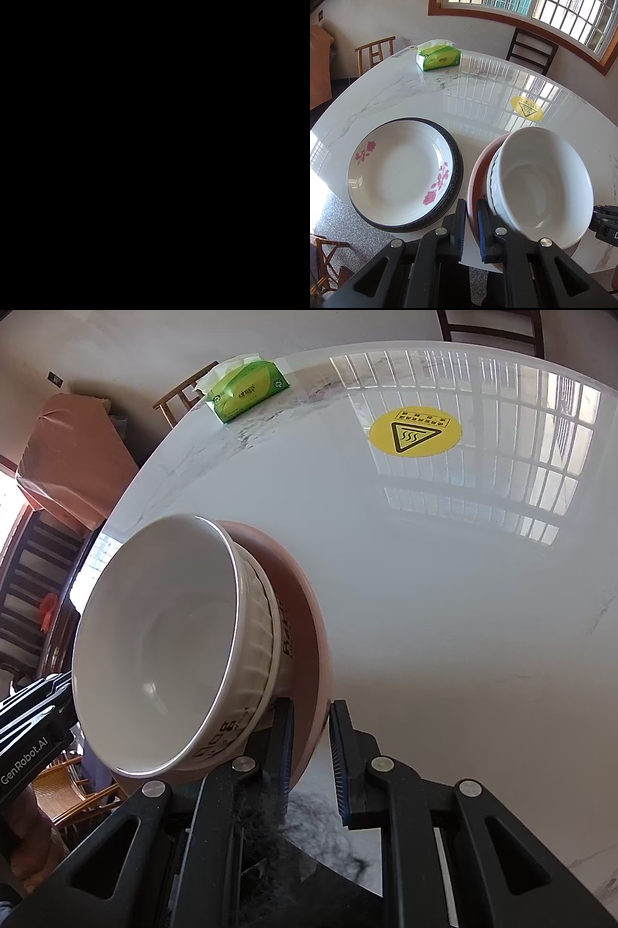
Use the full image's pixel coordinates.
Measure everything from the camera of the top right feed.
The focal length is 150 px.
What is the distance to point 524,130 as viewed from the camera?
13.3 centimetres

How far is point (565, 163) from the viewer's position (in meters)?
0.137

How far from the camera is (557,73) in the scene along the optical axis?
0.843m

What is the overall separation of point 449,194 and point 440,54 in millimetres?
411

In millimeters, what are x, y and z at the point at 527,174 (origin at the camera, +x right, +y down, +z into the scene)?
(74, 23, 155)

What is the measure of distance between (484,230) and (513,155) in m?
0.090

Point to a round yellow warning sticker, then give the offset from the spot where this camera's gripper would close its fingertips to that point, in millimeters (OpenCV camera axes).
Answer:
(527, 109), offset (155, -161, 211)

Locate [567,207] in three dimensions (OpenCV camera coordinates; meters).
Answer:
(0.116, 0.058, 0.125)

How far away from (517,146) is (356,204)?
0.708 feet

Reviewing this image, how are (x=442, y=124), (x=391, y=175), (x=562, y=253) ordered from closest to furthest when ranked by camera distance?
(x=562, y=253) < (x=391, y=175) < (x=442, y=124)

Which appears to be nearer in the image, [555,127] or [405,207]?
[405,207]

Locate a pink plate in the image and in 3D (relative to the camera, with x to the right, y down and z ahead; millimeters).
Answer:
(477, 171), at (12, 15, 125)

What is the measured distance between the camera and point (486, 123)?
0.965ft

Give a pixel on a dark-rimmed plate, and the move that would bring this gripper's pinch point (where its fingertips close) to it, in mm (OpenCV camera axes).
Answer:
[458, 166], offset (-14, -26, 77)

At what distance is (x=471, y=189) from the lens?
0.117m

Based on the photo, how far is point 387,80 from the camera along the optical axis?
0.365m

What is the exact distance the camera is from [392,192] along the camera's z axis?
0.630 ft

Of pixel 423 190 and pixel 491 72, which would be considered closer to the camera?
pixel 423 190

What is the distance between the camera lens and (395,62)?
437 mm

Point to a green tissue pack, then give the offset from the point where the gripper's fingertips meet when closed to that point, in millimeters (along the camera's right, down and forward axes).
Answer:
[439, 57], offset (-84, -341, 244)

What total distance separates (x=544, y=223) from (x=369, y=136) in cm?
28.3

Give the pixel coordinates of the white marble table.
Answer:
(426,95)
